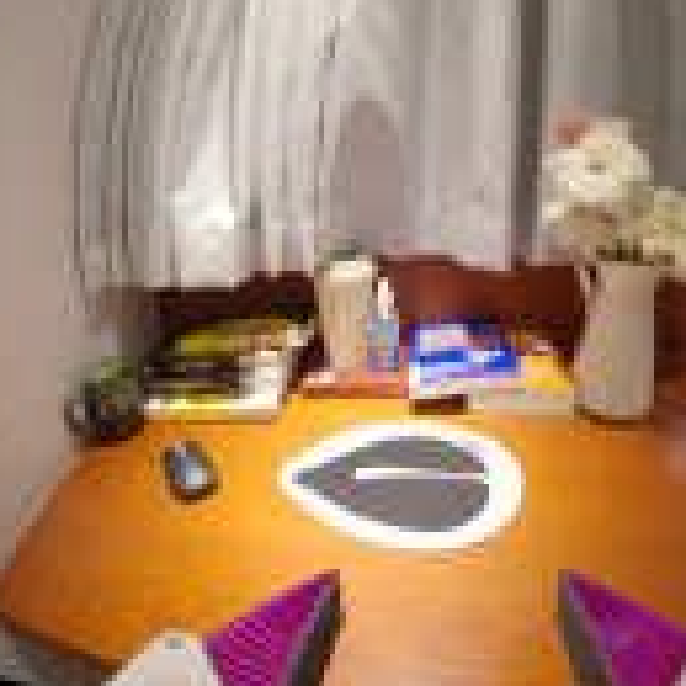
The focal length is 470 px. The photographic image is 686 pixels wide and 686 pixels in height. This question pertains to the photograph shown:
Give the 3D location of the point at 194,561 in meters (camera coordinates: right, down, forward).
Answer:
(-0.156, 0.204, 0.404)

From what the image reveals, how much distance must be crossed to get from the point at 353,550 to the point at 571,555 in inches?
8.00

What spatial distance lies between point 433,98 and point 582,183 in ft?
1.025

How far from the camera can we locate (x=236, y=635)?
104 mm

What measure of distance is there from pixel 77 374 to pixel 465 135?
664 mm

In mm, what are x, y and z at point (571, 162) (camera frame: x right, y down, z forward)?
(241, -210, 446)

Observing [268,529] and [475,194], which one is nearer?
[268,529]

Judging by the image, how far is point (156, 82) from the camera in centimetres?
51.4

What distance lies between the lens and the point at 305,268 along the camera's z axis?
602mm

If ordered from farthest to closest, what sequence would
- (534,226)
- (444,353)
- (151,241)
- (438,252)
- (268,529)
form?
(438,252) > (444,353) > (534,226) > (151,241) > (268,529)

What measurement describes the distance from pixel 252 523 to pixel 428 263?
1.614 feet

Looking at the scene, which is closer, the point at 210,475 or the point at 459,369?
the point at 210,475

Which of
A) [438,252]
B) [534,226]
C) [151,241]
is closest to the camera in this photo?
[151,241]

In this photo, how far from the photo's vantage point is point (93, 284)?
0.624m

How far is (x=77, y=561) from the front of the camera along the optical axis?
15.85 inches

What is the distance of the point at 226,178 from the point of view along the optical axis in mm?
547

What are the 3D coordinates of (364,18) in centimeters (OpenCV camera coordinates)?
(0.0, -41.6, 48.5)

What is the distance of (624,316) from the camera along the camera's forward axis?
0.511m

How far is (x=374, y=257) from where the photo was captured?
75.0 centimetres

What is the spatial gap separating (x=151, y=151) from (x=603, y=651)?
64.5 centimetres

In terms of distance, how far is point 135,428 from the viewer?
63.1 centimetres

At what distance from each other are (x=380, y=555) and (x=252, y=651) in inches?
12.69

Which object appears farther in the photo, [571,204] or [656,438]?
[656,438]
